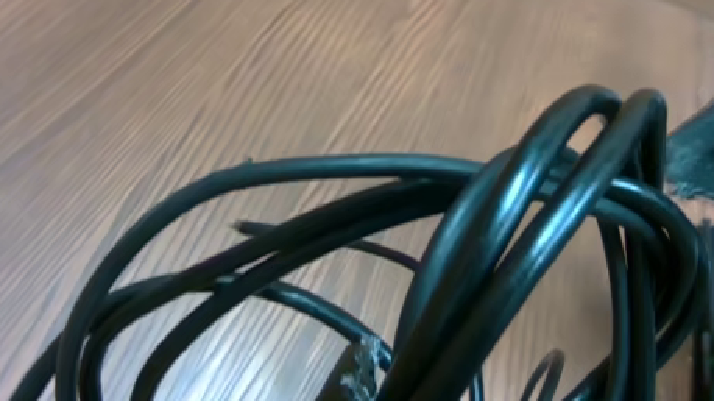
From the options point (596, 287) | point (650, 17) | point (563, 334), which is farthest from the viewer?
point (650, 17)

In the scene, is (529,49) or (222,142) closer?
(222,142)

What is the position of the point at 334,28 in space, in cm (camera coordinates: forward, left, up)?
(56.4, 2.4, 19.1)

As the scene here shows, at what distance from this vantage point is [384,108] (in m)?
0.512

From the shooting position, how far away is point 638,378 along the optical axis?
0.349ft

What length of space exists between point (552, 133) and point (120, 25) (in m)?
0.538

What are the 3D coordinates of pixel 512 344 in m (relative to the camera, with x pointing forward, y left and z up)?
(0.400, -0.125, -0.115)

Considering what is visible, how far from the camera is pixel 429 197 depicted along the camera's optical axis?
0.099 m

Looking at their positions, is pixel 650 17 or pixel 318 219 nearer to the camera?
pixel 318 219

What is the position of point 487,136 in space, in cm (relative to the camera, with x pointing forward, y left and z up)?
(51.2, -13.4, 6.6)

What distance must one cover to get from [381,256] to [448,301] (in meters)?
0.352

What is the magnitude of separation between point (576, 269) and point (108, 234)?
391mm

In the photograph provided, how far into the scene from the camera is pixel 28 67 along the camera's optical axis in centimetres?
47.7

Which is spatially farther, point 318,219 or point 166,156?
point 166,156

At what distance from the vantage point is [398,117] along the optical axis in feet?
1.669

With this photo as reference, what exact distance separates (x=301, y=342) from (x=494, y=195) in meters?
0.327

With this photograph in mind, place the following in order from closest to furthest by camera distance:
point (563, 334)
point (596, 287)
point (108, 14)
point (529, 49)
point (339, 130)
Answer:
point (563, 334) → point (596, 287) → point (339, 130) → point (108, 14) → point (529, 49)

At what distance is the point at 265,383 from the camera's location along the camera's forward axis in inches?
14.25

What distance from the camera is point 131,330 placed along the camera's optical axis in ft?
1.211

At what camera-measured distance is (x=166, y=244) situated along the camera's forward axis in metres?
0.406

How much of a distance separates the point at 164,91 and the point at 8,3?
185mm

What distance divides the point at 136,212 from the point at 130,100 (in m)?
0.119

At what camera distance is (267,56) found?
527 millimetres
